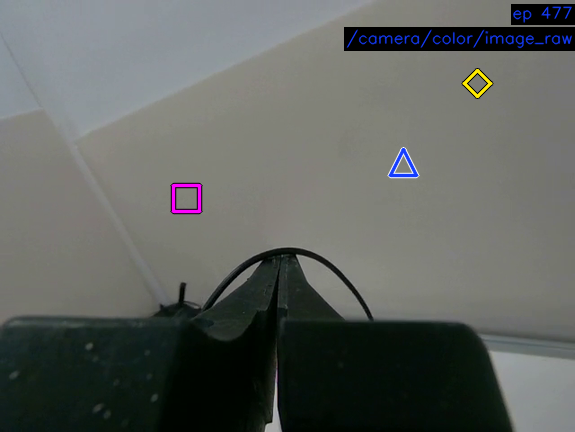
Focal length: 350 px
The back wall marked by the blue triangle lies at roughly 51.1 centimetres from the camera.
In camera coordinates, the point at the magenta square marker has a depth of 75.1 centimetres.
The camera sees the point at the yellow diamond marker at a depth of 42.3 centimetres.
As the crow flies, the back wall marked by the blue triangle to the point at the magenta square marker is 46.0 centimetres.
